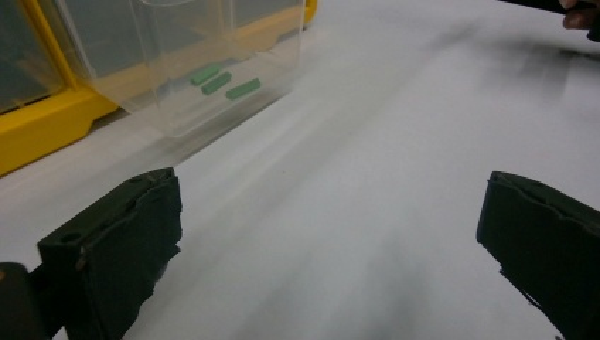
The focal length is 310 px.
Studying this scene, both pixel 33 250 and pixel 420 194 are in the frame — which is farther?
pixel 420 194

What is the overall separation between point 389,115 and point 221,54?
136 mm

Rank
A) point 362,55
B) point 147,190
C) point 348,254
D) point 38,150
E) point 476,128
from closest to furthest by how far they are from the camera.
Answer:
1. point 147,190
2. point 348,254
3. point 38,150
4. point 476,128
5. point 362,55

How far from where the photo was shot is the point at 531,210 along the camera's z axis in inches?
2.82

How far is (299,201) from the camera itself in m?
0.169

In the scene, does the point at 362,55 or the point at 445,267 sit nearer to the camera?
the point at 445,267

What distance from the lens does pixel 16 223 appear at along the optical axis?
0.147 m

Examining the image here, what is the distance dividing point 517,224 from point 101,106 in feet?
0.719

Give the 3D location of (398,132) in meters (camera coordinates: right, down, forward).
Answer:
(0.071, -0.027, 0.222)

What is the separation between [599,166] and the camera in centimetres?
20.9

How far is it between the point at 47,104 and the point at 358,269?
0.194 metres

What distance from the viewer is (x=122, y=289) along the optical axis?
0.064 meters

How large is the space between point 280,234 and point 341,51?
230 mm

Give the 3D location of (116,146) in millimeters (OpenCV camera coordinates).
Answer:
(-114, -15, 190)

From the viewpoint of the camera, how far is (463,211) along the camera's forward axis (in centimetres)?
17.2

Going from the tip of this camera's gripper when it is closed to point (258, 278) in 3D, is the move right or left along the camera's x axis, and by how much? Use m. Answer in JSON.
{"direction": "left", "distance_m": 0.028}

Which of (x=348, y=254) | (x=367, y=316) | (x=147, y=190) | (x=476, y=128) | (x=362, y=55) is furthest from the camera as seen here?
(x=362, y=55)

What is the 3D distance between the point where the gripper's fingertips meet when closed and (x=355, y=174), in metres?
0.078

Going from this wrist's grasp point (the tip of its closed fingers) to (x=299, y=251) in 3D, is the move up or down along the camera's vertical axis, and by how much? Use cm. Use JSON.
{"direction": "down", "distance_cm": 3.1}

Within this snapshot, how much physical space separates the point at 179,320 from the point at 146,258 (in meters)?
0.064

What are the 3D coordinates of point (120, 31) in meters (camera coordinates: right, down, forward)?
(-0.081, -0.063, 0.138)

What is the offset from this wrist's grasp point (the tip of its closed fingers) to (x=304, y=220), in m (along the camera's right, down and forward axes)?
(-0.007, 0.019, 0.047)

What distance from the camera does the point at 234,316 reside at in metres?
0.124

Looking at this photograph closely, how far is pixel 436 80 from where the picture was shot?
28.5 centimetres

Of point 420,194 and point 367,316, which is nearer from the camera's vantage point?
point 367,316

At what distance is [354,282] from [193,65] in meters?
0.127

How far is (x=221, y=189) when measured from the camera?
0.172 meters
